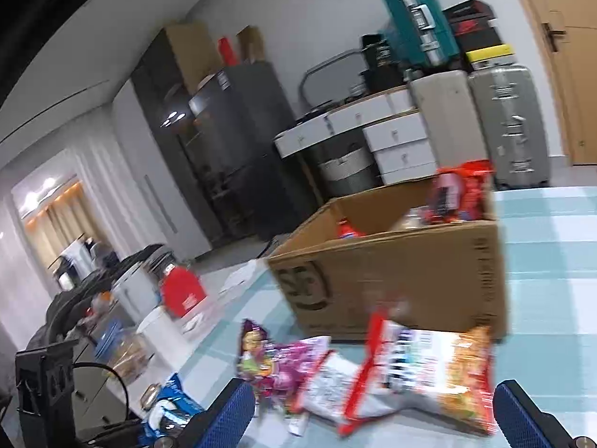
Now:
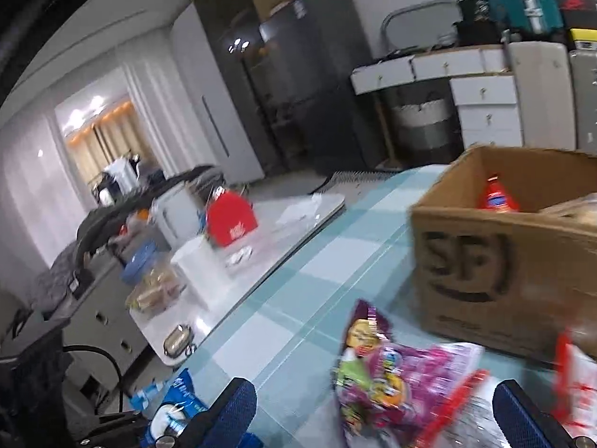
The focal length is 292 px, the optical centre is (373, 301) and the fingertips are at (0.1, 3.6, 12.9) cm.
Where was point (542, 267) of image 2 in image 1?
[343, 273]
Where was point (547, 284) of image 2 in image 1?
[350, 283]
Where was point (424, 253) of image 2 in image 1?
[282, 284]
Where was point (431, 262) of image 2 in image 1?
[288, 289]
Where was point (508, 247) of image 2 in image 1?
[318, 267]
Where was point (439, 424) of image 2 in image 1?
[300, 384]
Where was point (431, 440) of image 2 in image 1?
[295, 398]
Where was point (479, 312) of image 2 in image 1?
[328, 315]
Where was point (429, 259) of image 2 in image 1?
[286, 287]
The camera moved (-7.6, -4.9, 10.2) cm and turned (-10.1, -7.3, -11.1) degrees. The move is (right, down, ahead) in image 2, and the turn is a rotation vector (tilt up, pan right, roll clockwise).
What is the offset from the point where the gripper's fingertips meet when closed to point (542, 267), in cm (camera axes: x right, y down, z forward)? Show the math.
Same point in image 1: (343, 273)
Lens distortion: too large to triangulate
Depth by eye: about 13.4 cm
Right of the camera: about 8.9 cm
Down from the camera: about -1.8 cm
From the fingertips = (right, down, depth) - fingertips = (8.9, -1.8, 13.4) - (0.1, 3.6, 12.9) = (8.8, -5.4, 0.5) cm
Between the fingers? no
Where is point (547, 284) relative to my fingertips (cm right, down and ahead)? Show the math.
Same point in image 1: (350, 283)
Lens distortion: too large to triangulate
Depth by eye: about 13.8 cm
Right of the camera: about 9.4 cm
Down from the camera: about -1.0 cm
From the fingertips = (right, down, depth) - fingertips = (9.4, -1.0, 13.8) - (0.1, 3.6, 12.9) = (9.3, -4.6, 0.9) cm
Between the fingers? no
